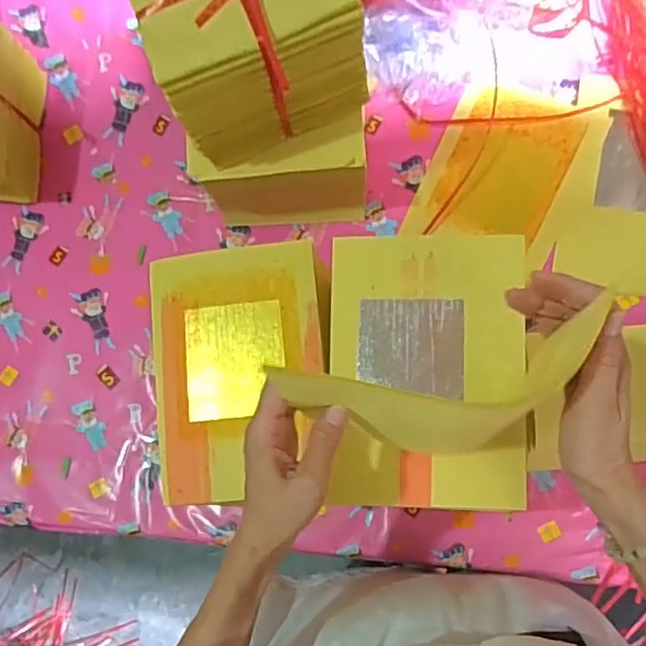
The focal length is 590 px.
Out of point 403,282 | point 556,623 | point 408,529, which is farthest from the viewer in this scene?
point 408,529

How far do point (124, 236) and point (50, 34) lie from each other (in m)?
0.263

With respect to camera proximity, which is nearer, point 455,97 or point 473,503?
point 473,503

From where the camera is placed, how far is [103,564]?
1366 millimetres

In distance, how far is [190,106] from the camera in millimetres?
522

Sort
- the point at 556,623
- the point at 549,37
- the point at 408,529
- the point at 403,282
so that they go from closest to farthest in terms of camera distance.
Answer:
the point at 556,623, the point at 403,282, the point at 408,529, the point at 549,37

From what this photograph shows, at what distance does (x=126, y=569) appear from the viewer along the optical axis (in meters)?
1.365

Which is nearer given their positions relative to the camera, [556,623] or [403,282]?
[556,623]

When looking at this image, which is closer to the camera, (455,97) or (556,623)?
(556,623)

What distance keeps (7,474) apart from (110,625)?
867 millimetres

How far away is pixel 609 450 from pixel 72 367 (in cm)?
58.2

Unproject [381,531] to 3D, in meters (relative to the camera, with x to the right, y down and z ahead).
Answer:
(0.063, 0.226, 0.598)

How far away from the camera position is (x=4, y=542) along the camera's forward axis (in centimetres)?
140.3

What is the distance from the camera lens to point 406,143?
0.720m

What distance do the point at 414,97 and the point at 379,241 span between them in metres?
0.266

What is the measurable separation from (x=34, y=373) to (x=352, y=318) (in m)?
0.409

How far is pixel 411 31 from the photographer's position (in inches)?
27.39

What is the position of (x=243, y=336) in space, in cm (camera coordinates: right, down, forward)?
(-7.1, 2.0, 55.7)

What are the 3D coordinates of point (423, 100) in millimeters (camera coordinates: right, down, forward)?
(115, -233, 719)

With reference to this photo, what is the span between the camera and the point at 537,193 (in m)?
0.678

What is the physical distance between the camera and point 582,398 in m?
0.337

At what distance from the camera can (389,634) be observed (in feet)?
1.322

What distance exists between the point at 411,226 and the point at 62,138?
423 millimetres
